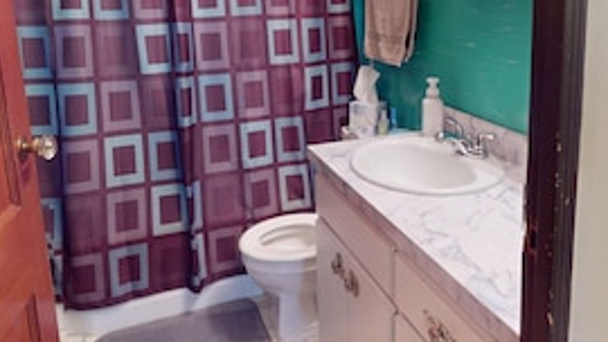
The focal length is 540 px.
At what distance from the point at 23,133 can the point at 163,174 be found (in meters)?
1.24

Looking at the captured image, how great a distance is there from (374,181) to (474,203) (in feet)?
0.94

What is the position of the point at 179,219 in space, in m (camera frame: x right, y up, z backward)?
(-0.48, -0.17, -2.42)

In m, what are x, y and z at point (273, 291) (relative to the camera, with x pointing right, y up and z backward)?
(-0.08, -0.42, -2.14)

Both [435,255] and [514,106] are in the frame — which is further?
[514,106]

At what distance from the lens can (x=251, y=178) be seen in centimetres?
241

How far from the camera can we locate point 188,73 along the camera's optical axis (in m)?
2.19

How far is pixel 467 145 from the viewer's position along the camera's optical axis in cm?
162

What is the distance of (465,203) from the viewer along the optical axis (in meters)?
1.28

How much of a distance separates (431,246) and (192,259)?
5.04ft

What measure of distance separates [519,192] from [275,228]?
115 cm

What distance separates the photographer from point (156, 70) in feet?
7.14

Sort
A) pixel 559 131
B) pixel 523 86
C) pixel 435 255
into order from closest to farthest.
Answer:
pixel 559 131, pixel 435 255, pixel 523 86

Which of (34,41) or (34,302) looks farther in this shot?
(34,41)

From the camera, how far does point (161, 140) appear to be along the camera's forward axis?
229 cm

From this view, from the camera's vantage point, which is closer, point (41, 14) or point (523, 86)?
point (523, 86)

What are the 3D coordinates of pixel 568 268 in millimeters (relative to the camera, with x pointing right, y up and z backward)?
(326, -118, -643)

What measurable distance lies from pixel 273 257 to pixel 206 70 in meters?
0.78

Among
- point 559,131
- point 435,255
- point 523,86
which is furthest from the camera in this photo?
point 523,86

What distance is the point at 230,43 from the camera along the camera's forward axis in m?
2.21

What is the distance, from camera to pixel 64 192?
7.35ft

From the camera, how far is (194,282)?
8.11 feet

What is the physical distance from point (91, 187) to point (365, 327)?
49.3 inches
